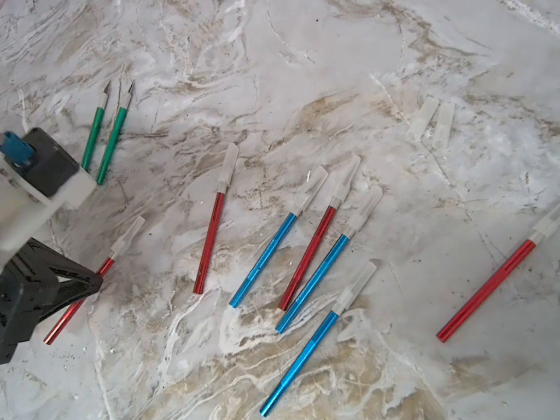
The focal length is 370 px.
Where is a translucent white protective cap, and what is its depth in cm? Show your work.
Location: (347, 298)
Edge pixels: (335, 313), (373, 263)
Span in the image = sqrt((373 - 335)**2 + (313 - 263)**2) = 63 px
True span ~ 4.8 cm
Depth = focal length * true span / span in the image = 370 * 4.8 / 63 = 28.2 cm
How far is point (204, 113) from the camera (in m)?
0.409
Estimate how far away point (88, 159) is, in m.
0.436
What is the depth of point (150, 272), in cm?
36.6
